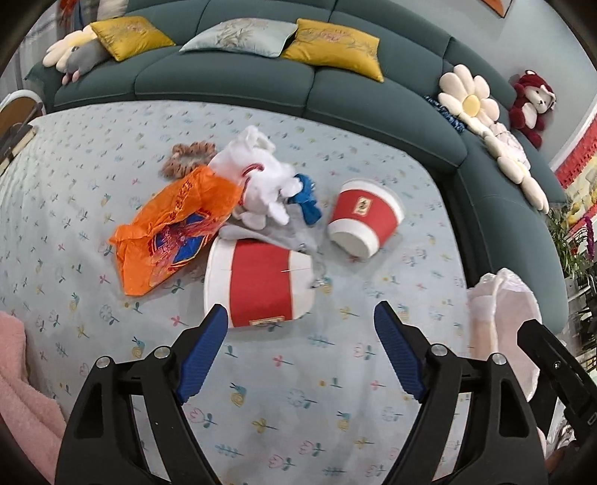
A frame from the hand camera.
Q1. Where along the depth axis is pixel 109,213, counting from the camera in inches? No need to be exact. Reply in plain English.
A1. 8 in, roughly.

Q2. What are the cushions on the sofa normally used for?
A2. They are used to make sitting or leaning on the sofa more comfortable.

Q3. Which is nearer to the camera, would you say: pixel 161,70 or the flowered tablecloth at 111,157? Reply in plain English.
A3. Should be the flowered tablecloth at 111,157.

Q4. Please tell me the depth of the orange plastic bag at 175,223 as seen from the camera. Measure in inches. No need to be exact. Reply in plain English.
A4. The orange plastic bag at 175,223 sits about 8 in away.

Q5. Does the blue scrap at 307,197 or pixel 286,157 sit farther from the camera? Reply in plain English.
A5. Pixel 286,157.

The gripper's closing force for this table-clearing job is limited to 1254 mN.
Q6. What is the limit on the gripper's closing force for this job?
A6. The closing force is limited to 1254 mN.

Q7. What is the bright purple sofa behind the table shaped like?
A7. The sofa is green, not purple; it's curved.

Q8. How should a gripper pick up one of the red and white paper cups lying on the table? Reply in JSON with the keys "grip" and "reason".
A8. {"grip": "light squeeze around the sides", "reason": "thin paper walls crush easily"}

